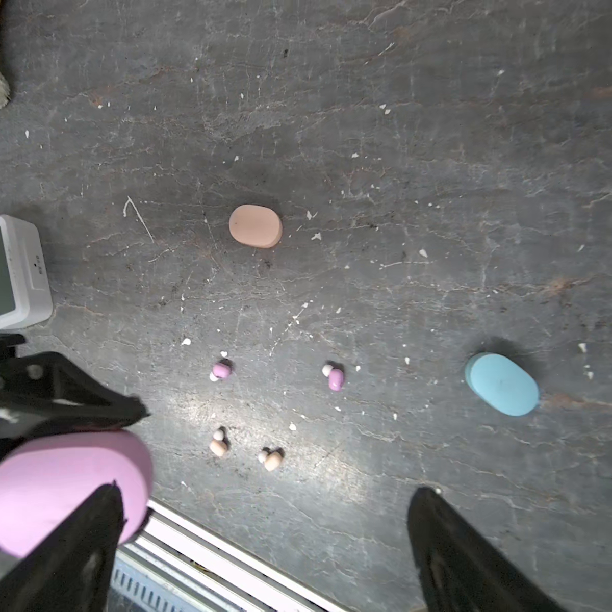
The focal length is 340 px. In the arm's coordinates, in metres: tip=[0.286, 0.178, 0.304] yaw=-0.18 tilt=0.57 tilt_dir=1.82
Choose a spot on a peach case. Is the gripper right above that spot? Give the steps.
Peach case: at (255, 226)
Where the gripper would land: (332, 368)
Offset right in the image ≈ -0.081 m
Offset up in the image ≈ 0.147 m
Image right, in the arm's axes = (cos(yaw), sin(yaw)) = (cos(-0.18), sin(-0.18)) = (0.984, -0.179)
Image up, in the arm's axes = (-sin(yaw), cos(yaw)) = (0.179, 0.984)
Move = offset right * image right + offset up * image up = -0.081 * (0.984, -0.179) + 0.147 * (0.179, 0.984) = (-0.053, 0.159) m
Target = tip + move = (0.286, 0.178) + (-0.053, 0.159) = (0.233, 0.337) m
Distance to move = sqrt((-0.053)^2 + 0.159^2) = 0.168 m
Lined up (within 0.02 m)? 0.168 >= 0.02, so no
